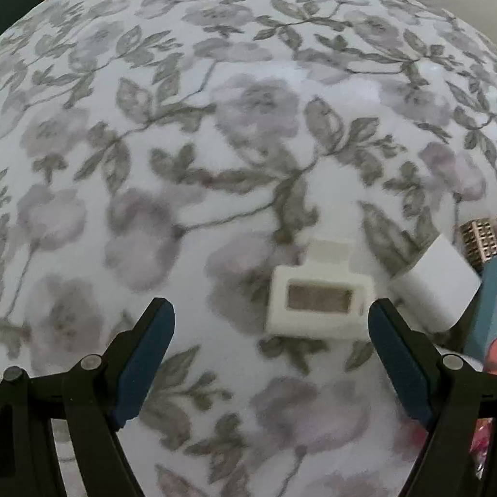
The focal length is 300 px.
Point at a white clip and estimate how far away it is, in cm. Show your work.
Pixel: (317, 298)
Edge pixels: (317, 338), (327, 239)
Span in the image = √((327 - 317)² + (338 - 239)²) = 100 px
True span ≈ 4.7 cm
Depth = focal length × true span / span in the image = 300 × 4.7 / 100 = 14.1 cm
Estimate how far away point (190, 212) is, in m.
0.172
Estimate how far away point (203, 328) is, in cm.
15.0
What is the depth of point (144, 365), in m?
0.080
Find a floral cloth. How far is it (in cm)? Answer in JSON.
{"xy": [204, 106], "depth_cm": 20.1}
